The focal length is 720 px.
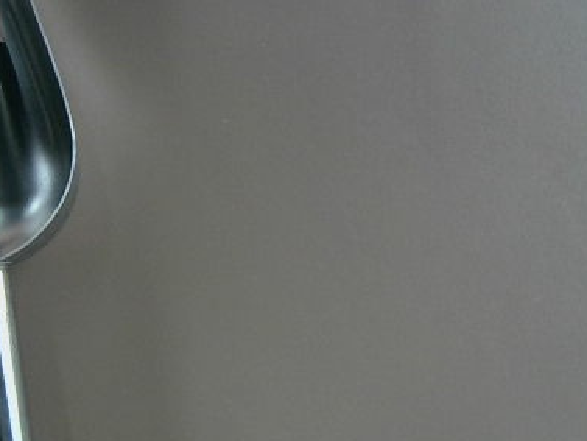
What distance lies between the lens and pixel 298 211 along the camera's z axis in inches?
13.57

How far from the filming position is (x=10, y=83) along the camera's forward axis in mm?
322

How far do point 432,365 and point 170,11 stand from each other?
0.687 ft

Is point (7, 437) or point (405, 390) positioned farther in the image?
point (405, 390)

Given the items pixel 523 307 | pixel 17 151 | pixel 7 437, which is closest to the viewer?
pixel 7 437

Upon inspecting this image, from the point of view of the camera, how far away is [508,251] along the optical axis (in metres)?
0.344

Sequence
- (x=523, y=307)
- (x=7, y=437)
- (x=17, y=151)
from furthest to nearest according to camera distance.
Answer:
(x=523, y=307), (x=17, y=151), (x=7, y=437)

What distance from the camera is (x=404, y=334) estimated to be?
1.138 ft

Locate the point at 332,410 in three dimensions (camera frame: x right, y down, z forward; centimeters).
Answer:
(1.9, 9.3, 34.9)

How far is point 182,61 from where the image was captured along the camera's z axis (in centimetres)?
34.2

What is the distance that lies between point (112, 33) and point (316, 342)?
0.175m

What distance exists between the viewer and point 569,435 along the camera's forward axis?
0.348m

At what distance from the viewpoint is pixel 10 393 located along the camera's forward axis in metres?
0.296

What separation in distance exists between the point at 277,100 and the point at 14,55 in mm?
118

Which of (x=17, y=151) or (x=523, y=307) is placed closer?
(x=17, y=151)

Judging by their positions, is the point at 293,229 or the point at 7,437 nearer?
the point at 7,437

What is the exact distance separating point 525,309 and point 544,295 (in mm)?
11

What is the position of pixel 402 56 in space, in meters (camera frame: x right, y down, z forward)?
(0.051, -0.077, 0.341)

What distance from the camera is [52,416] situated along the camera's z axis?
1.149 ft

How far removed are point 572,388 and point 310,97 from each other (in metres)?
0.190

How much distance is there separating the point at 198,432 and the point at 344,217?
12.7 cm

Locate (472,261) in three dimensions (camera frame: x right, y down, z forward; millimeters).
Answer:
(86, 20, 345)

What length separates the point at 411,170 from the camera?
1.126 ft
